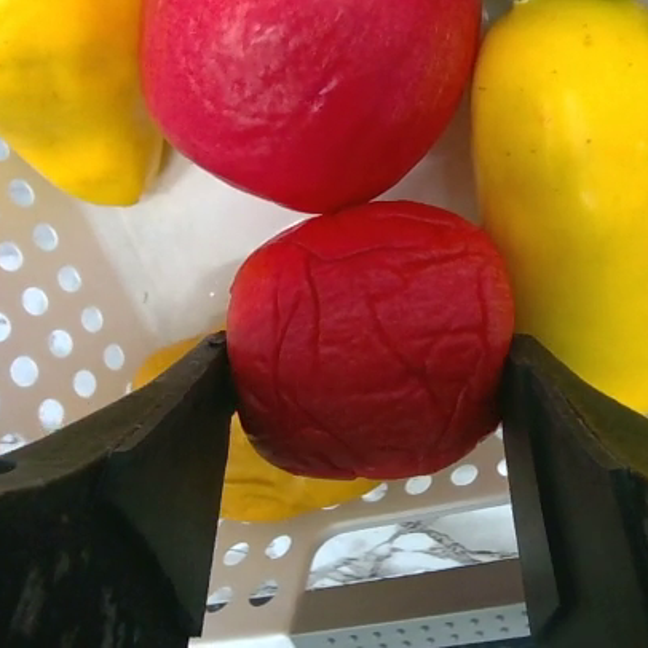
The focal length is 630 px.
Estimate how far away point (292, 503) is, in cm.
17.7
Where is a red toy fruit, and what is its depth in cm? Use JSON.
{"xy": [371, 316], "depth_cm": 11.9}
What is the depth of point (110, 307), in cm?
21.2
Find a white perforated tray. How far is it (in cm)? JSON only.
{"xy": [34, 297], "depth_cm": 18.4}
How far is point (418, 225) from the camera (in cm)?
12.8
